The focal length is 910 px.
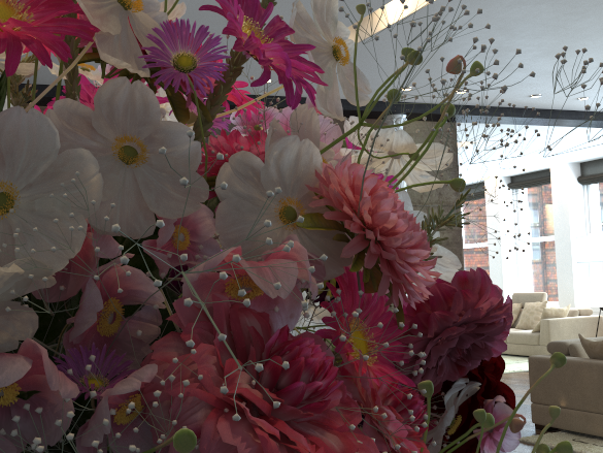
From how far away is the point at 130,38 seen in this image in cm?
37

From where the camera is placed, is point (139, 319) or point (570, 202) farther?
point (570, 202)

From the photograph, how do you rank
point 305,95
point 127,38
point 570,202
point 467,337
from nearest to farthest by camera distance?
point 127,38
point 467,337
point 305,95
point 570,202

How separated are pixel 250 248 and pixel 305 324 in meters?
0.33

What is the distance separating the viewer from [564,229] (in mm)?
14758

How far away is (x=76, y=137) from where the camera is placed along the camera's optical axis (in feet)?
1.19

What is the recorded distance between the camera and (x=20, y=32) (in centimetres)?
34

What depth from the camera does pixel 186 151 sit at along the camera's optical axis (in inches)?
15.1

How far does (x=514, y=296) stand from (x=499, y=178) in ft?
8.47

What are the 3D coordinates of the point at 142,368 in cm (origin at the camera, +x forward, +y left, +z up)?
(31, 5, -5)

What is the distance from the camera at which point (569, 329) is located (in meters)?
13.1

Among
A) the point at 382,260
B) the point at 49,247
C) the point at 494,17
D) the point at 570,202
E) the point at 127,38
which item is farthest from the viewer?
the point at 570,202

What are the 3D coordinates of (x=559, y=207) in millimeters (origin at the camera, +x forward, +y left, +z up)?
(14860, -4200, 303)

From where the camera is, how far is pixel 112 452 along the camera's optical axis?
357 millimetres

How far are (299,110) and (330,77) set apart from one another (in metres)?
0.02

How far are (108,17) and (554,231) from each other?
15.8m

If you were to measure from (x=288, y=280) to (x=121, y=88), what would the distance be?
107mm

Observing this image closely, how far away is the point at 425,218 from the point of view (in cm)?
51

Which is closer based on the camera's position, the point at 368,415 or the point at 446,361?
the point at 368,415

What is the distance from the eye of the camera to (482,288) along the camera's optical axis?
495mm

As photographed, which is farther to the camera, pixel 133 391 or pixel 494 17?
pixel 494 17

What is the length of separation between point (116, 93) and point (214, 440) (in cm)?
15

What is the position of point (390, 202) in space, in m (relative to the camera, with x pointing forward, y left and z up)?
(0.38, -0.04, 0.01)
